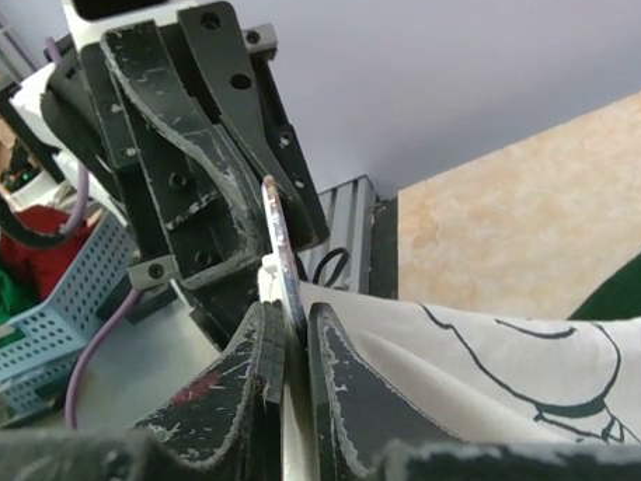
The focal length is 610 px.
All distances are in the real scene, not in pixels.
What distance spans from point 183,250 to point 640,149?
0.466 metres

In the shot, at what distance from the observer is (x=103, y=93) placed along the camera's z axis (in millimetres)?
226

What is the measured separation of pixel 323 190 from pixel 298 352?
66.4 centimetres

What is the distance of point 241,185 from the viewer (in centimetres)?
16.5

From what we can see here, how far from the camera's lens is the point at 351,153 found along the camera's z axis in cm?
74.6

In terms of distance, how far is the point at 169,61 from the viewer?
21.7 centimetres

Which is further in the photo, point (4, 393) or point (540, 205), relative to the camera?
point (4, 393)

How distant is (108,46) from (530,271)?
0.380 meters

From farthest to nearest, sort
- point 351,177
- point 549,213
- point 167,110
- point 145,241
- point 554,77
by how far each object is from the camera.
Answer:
1. point 351,177
2. point 554,77
3. point 549,213
4. point 145,241
5. point 167,110

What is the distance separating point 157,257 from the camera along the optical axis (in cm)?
23.0

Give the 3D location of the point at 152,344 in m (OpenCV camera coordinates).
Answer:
(-0.195, 0.120, 0.702)

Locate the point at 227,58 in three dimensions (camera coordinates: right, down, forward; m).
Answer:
(-0.033, -0.066, 0.218)

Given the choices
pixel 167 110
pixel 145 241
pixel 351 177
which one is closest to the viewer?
pixel 167 110

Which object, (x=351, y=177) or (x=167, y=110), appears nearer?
(x=167, y=110)

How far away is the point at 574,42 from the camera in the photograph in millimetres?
639

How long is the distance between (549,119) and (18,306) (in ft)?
2.226

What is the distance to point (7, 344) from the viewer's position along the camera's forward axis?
763mm

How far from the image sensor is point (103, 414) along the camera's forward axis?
64.2cm

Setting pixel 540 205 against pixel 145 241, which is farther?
pixel 540 205

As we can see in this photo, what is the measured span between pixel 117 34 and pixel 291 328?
0.149 m

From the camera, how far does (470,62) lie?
0.664 metres

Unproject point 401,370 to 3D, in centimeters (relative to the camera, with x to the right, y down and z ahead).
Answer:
(2.3, 3.6, 17.0)

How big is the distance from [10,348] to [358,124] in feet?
1.713
